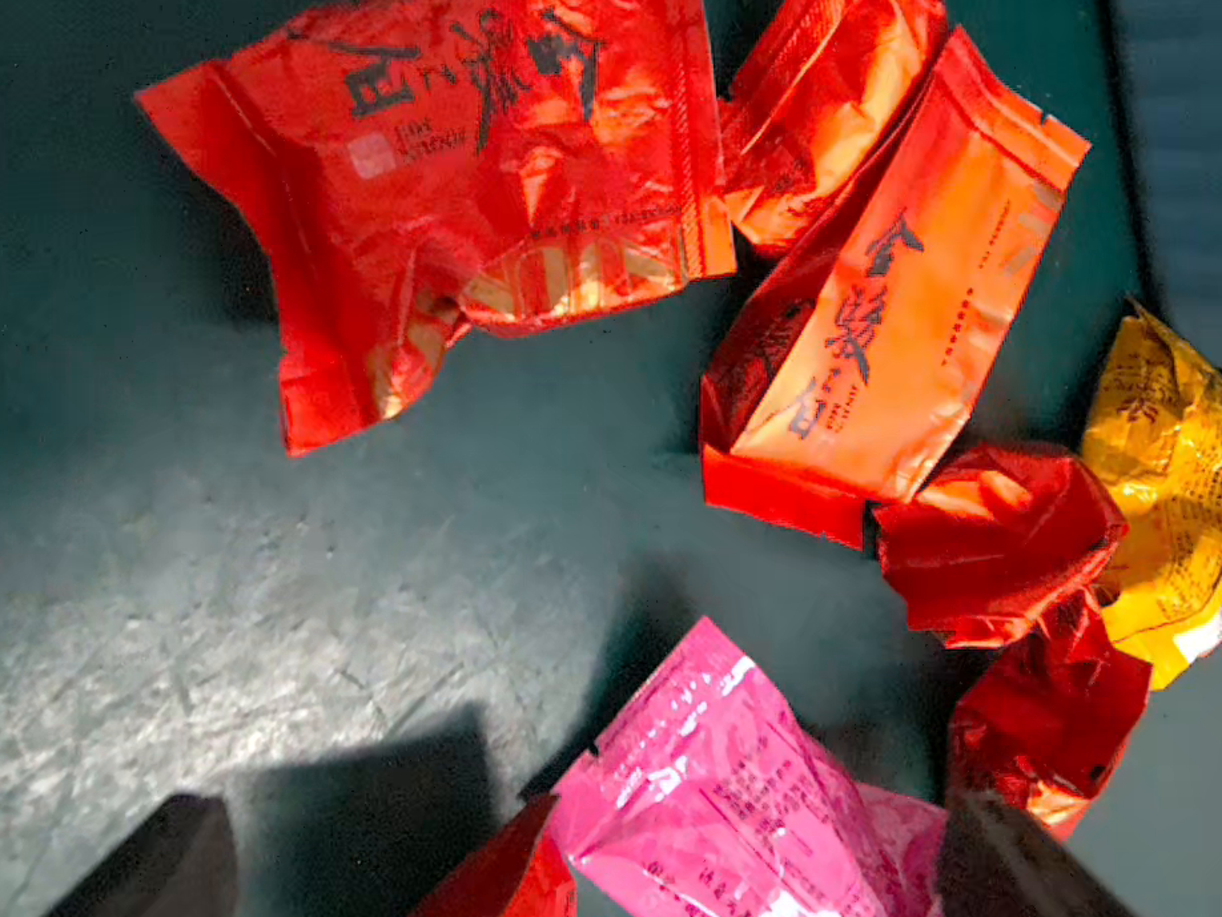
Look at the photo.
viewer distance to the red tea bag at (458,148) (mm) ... 129
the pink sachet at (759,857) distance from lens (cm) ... 18
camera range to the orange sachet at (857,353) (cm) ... 18
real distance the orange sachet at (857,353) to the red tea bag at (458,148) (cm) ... 9
